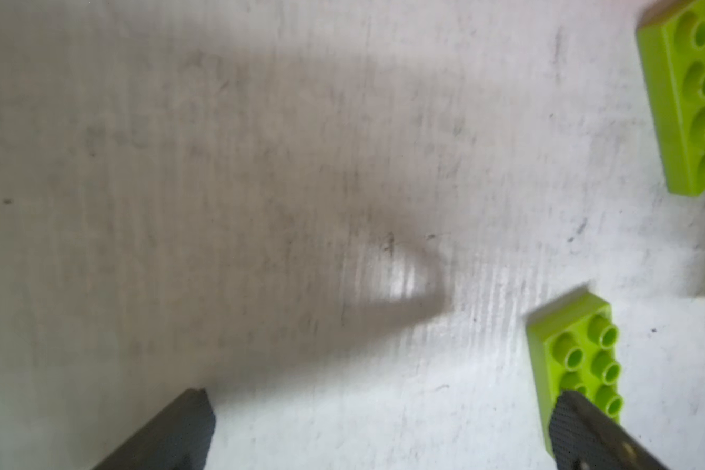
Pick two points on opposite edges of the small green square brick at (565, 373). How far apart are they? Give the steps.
Actual size ≈ 3.1 cm
Endpoints: (534, 379), (619, 365)
Apparent size = √((619 - 534)² + (379 - 365)²) = 86 px
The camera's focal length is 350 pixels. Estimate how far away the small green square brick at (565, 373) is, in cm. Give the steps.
Distance from the camera = focal length × actual size / apparent size = 350 × 3.1 / 86 = 12.6 cm
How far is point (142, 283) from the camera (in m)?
0.086
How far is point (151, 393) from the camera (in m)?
0.092
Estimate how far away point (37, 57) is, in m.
0.071
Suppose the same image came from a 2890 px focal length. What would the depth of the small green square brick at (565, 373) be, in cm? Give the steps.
Distance from the camera = focal length × actual size / apparent size = 2890 × 3.1 / 86 = 104.2 cm
